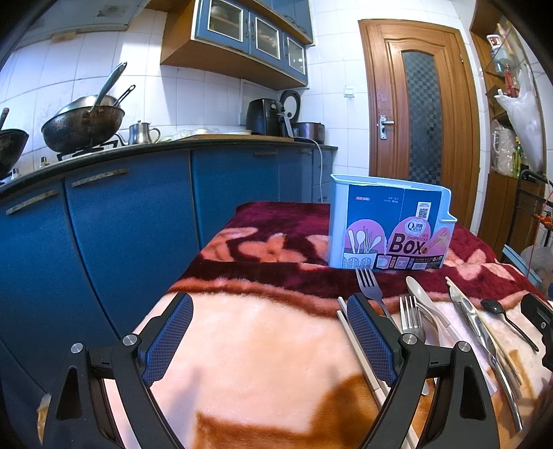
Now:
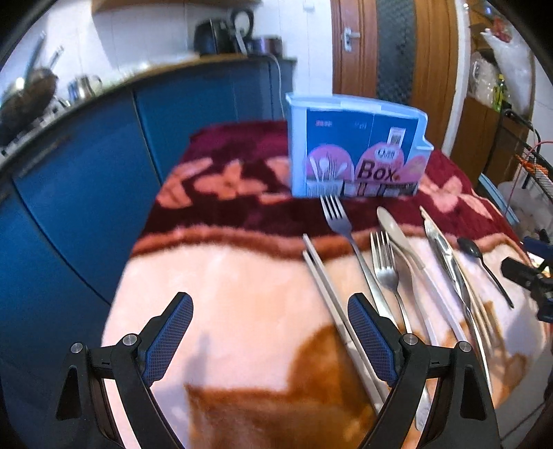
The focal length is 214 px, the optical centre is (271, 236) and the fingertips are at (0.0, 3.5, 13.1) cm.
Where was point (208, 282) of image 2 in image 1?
[243, 326]
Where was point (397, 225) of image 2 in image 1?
[424, 291]
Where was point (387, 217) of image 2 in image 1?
[415, 284]
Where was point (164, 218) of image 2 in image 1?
[207, 268]
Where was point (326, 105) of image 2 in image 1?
[365, 182]
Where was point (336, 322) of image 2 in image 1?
[365, 371]
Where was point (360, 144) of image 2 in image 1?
[392, 218]
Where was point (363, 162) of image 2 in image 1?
[395, 235]
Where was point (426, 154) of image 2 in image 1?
[450, 227]
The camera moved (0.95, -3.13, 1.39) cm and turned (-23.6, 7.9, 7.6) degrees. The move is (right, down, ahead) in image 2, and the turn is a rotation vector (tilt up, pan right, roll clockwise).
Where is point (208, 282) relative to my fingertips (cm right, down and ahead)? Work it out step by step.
Same point in image 1: (243, 326)
Lens distortion: too large to triangulate
Estimated depth ≈ 17.4 cm
Right of the camera ≈ -5.4 cm
Down from the camera ≈ 3.9 cm
From the fingertips = (right, down, depth) − fingertips = (-5.4, 3.9, 17.4) − (0.0, 3.5, 13.1) = (-5.4, 0.4, 4.3) cm
If I closed now, would that point be between the fingertips? no
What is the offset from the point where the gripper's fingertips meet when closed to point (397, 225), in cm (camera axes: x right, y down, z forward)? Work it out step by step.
Same point in image 1: (424, 291)
Lens distortion: too large to triangulate
Estimated depth ≈ 19.6 cm
Right of the camera ≈ 13.1 cm
Down from the camera ≈ -1.2 cm
From the fingertips = (right, down, depth) − fingertips = (13.1, -1.2, 19.6) − (0.0, 3.5, 13.1) = (13.1, -4.7, 6.5) cm
If I closed now, would that point be between the fingertips? no
